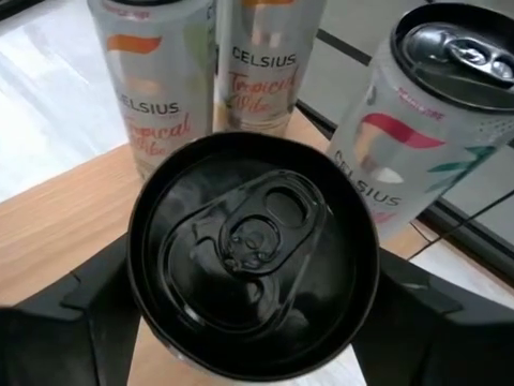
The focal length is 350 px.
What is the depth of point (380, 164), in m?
0.15
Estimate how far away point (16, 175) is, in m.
0.33
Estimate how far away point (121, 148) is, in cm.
28.7
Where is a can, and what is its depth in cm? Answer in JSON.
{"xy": [458, 91], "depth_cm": 11.9}
